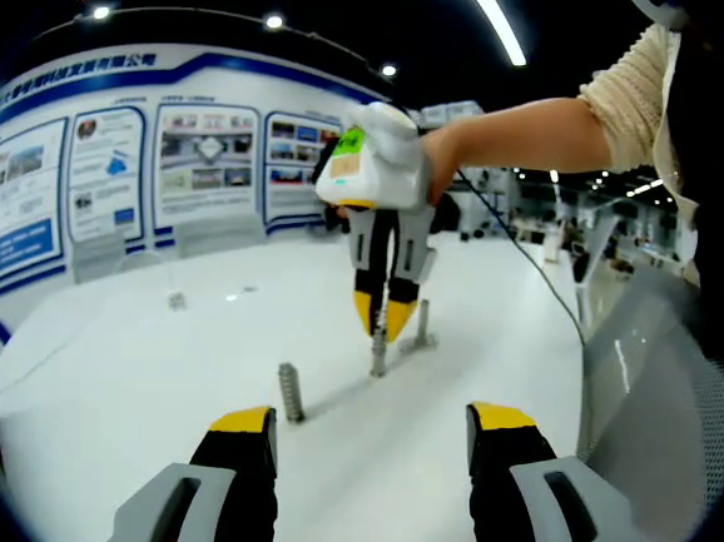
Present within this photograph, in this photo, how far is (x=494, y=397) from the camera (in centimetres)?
21.7

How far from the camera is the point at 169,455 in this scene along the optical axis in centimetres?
13.1

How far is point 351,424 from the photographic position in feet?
0.64

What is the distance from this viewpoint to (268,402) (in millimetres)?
216

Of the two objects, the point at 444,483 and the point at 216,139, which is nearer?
the point at 444,483

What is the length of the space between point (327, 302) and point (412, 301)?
268 millimetres

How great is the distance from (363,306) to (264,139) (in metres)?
2.38

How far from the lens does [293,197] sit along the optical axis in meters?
2.46

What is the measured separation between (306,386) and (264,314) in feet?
0.65

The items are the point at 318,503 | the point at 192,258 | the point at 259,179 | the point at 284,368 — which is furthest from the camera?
the point at 259,179

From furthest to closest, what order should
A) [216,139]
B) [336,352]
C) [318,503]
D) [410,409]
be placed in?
[216,139]
[336,352]
[410,409]
[318,503]

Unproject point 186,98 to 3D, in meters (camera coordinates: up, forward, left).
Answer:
(1.408, 1.441, 1.409)

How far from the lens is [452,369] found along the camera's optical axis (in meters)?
0.27

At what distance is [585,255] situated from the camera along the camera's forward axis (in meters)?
0.99

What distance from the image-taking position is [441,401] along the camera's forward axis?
0.22 m

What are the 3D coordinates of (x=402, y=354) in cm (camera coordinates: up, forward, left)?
(-10.1, 30.6, -4.9)

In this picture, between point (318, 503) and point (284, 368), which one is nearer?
point (318, 503)

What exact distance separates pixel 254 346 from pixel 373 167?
0.882ft

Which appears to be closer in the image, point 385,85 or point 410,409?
point 410,409

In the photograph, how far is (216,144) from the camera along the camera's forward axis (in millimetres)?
1774

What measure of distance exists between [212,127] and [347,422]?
2.34m

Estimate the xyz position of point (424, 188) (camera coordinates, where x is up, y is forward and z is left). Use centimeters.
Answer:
(6.4, 19.3, -4.7)

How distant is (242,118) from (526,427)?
2.52m
